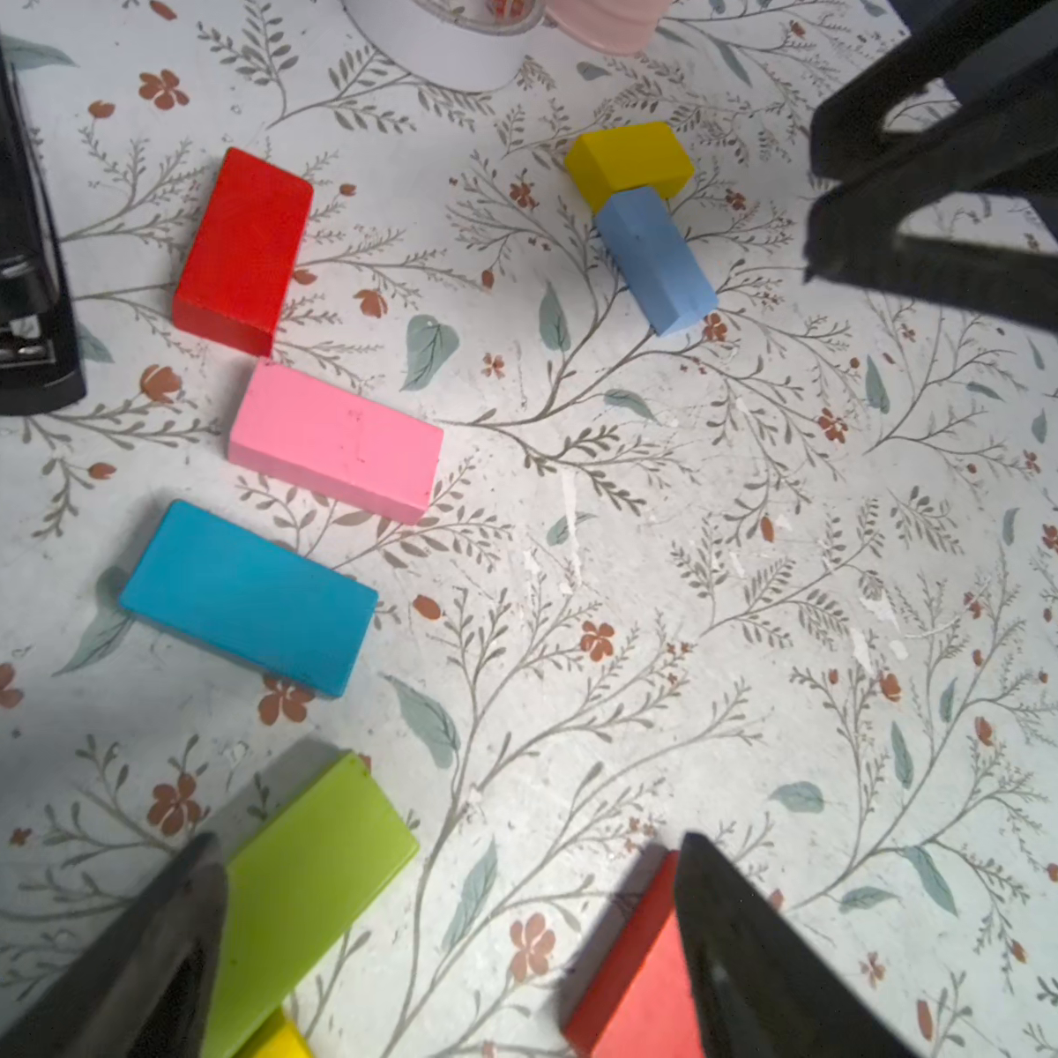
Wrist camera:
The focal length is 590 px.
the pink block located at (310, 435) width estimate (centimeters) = 3.0
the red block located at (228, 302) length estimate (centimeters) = 6.2
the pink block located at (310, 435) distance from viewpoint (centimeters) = 17.4
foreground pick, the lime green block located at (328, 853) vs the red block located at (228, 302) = lime green block
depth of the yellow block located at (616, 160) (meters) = 0.267
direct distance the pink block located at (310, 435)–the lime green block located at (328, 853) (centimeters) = 10.5
